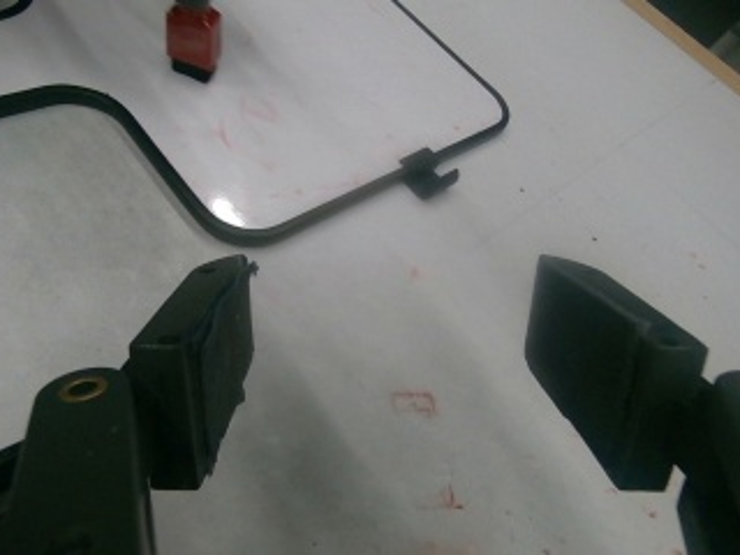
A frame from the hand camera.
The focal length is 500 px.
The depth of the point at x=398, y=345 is 15.7 cm.
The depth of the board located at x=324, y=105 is 19.8 cm.
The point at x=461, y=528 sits 13.4 cm from the camera.
